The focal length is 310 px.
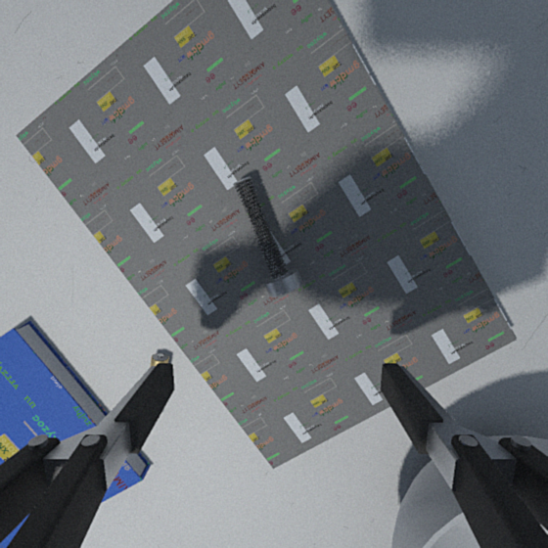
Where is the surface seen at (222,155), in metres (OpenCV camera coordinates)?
(-0.026, -0.061, 0.161)

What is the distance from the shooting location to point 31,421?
0.200 m

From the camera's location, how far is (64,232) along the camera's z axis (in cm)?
18.6

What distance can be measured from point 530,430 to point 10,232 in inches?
13.66

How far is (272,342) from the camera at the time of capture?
0.182 m

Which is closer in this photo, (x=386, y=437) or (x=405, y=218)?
(x=405, y=218)

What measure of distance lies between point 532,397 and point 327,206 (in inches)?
7.02

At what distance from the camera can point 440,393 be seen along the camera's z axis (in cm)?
19.8

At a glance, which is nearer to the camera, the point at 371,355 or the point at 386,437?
the point at 371,355

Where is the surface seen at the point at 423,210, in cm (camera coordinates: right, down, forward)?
(7.8, -3.3, 16.3)

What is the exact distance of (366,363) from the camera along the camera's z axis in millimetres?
182

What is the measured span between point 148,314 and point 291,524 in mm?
182

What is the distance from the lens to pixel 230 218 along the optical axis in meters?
0.168

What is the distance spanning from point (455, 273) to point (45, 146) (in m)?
0.228

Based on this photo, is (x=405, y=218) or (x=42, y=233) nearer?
(x=405, y=218)

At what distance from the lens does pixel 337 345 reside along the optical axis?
181mm

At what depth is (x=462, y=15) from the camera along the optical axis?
0.154 metres
